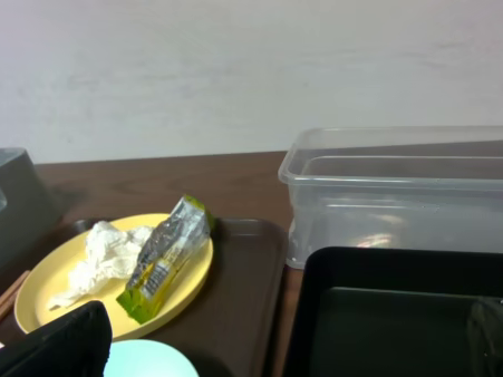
> I need to center on the plate at column 47, row 279. Shift left or right?
left
> What is the depth value of the plate at column 47, row 279?
0.361 m
> I need the distance from the fingertips to the black tray at column 379, row 344.
0.212 m
